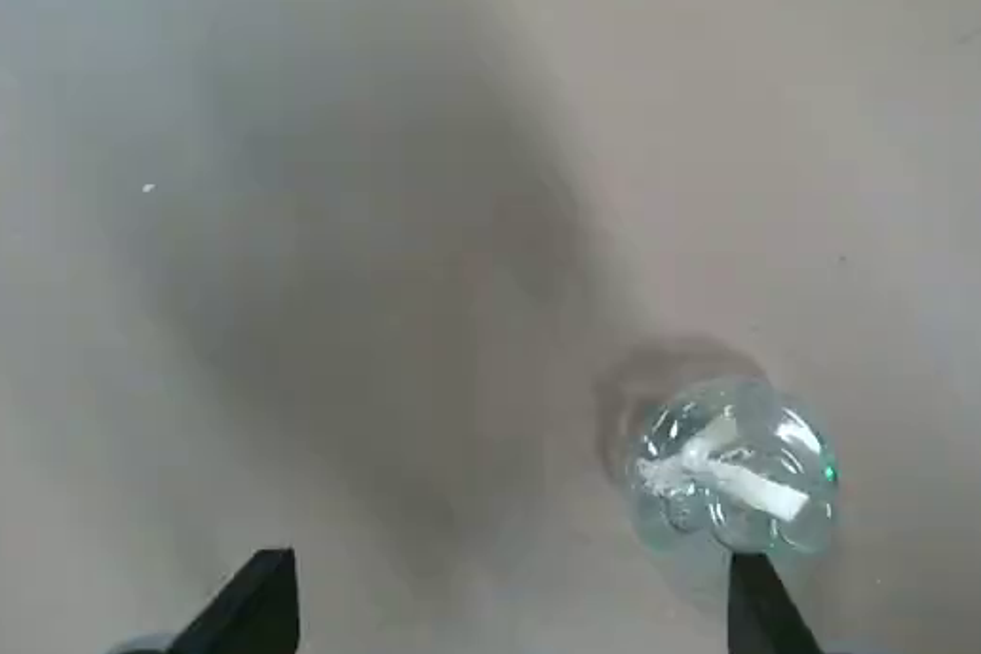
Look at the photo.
Relative to the jaws, the side-to-side position of the alcohol lamp at 729,470 is 3.0 in right.
The axial distance from the jaws to the alcohol lamp at 729,470 is 5.5 in.
